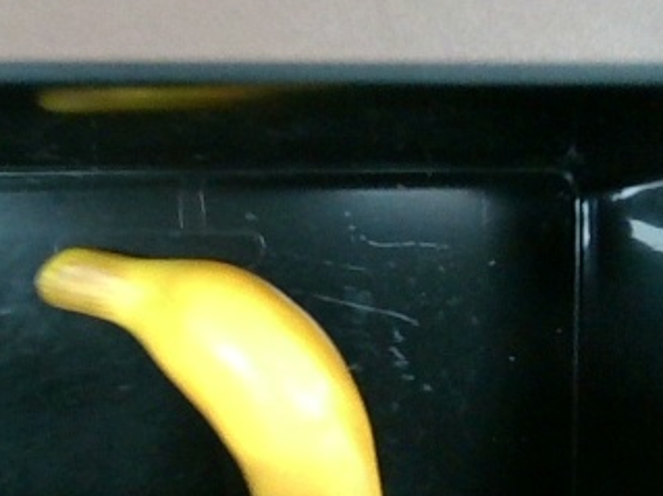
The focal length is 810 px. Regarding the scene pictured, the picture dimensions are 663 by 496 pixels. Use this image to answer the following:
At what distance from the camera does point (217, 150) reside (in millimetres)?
219

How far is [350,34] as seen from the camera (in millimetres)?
238

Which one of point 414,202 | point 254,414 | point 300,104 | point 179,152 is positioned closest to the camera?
point 300,104

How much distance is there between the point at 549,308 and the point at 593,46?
7.9cm

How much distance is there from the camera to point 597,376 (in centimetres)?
24.3

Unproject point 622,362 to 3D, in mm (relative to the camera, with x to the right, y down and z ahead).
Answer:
(81, 32, 235)

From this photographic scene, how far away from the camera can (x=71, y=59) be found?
223mm

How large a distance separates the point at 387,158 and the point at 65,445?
0.407 feet

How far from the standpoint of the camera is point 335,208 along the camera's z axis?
236 millimetres

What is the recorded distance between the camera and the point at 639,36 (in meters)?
0.25

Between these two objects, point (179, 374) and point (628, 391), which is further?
point (628, 391)

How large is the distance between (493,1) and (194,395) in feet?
0.47

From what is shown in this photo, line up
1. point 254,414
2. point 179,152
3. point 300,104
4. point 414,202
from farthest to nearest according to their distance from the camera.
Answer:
1. point 414,202
2. point 179,152
3. point 254,414
4. point 300,104

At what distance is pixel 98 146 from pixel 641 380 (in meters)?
0.16

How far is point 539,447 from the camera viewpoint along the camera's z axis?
248mm

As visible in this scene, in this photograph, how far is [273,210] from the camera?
0.764 ft

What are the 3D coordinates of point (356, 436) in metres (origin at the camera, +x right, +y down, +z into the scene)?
(0.006, 0.047, 0.201)

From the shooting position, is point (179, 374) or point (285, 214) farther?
point (285, 214)

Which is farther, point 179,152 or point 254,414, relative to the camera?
point 179,152

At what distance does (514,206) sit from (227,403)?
106 mm

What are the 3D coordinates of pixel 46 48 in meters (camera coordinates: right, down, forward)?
(-0.080, -0.056, 0.223)

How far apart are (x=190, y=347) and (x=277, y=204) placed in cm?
5.4

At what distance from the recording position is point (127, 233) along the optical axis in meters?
0.23
